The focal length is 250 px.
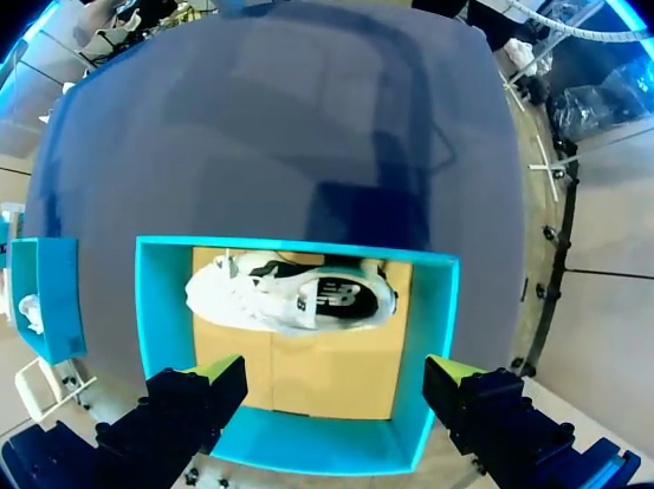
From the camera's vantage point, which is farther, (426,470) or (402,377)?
(426,470)

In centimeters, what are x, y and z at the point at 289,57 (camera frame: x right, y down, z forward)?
(-7.9, -38.0, 39.7)

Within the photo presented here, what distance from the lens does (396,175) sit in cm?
38.0

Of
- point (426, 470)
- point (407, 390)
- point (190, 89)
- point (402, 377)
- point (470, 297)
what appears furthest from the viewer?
point (426, 470)

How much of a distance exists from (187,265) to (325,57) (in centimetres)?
46.1

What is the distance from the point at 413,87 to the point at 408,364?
18.99 inches

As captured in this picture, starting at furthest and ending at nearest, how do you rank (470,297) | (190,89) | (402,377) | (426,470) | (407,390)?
(426,470) → (190,89) → (470,297) → (402,377) → (407,390)

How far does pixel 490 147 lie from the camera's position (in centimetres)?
37.9

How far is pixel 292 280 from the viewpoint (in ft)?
0.91

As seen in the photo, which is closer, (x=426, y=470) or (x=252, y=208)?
(x=252, y=208)

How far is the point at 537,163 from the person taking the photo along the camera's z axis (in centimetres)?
114.3

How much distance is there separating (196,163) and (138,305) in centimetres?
26.5

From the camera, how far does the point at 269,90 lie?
1.291 ft

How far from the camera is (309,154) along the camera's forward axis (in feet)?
1.26

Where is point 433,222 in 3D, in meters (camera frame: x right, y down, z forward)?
(0.169, -0.037, 0.374)

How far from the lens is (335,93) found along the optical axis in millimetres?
389

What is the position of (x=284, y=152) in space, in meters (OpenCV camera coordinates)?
(-0.070, -0.150, 0.386)

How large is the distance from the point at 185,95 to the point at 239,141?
0.21 meters

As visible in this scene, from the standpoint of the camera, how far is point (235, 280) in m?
0.30

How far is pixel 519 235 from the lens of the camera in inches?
14.55

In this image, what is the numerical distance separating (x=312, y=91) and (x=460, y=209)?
330mm

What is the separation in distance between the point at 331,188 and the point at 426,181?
155 mm
